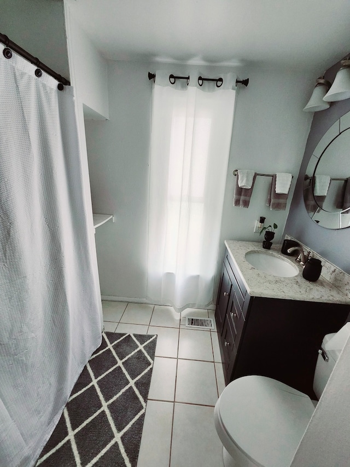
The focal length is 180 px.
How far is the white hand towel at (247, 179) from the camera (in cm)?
165.9
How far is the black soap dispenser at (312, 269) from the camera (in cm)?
116.4
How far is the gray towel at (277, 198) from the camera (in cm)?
167.8
